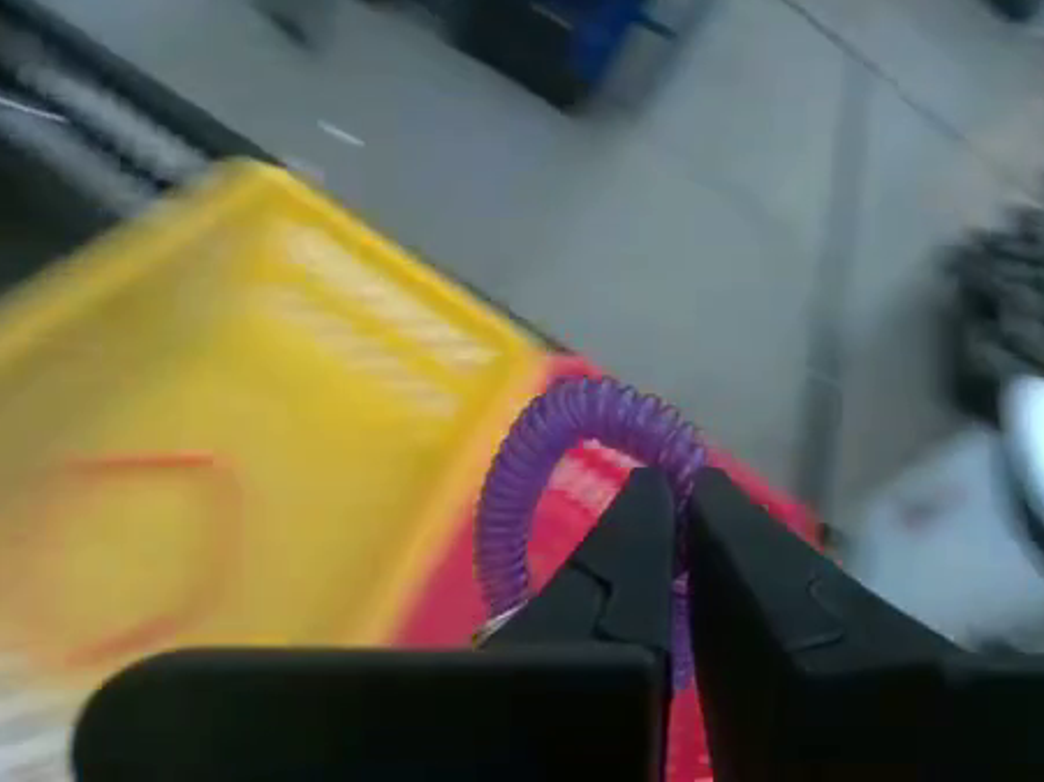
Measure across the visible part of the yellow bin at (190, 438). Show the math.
Physical span ≈ 15.3 cm
Edges: (29, 680), (324, 199)
Apparent span = √((324 − 29)² + (680 − 199)²) = 564 px
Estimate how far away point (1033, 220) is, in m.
2.697
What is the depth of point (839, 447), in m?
2.070
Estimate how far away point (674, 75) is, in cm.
294.3
